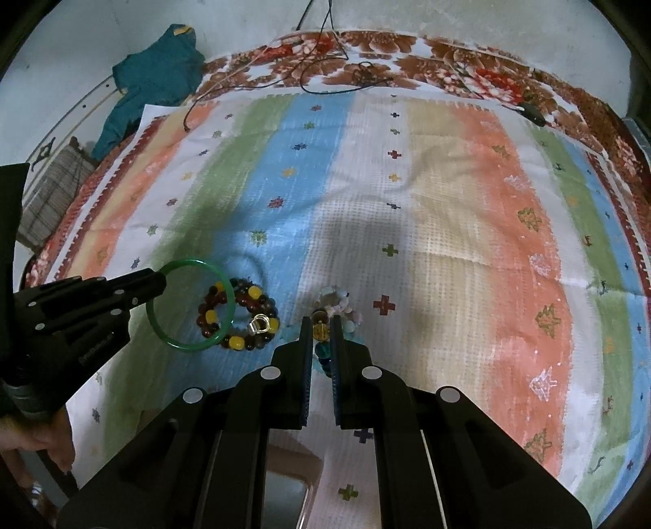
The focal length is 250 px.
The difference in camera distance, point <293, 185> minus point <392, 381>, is 24 centimetres.
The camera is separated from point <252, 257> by 27 centimetres.
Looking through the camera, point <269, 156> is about 35 centimetres away.
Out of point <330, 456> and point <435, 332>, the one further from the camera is point <435, 332>.
